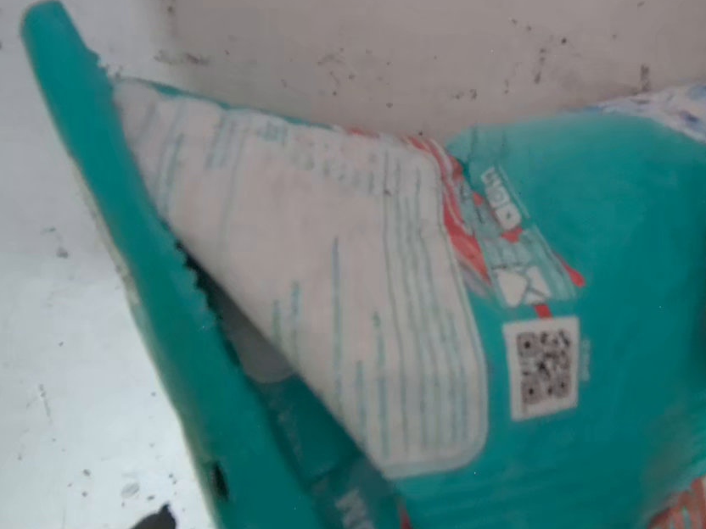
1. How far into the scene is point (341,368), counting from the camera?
7.5 cm
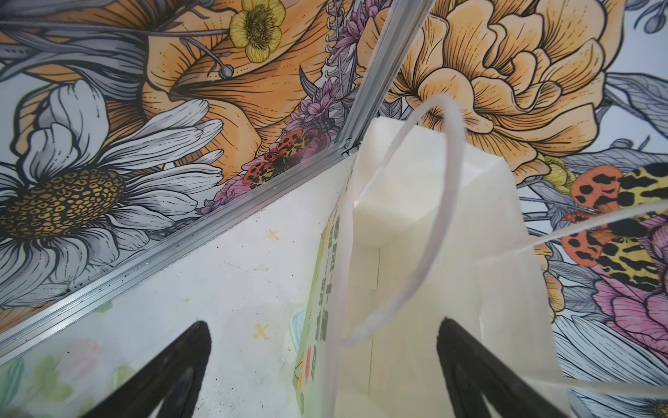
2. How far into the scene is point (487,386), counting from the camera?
6.9 cm
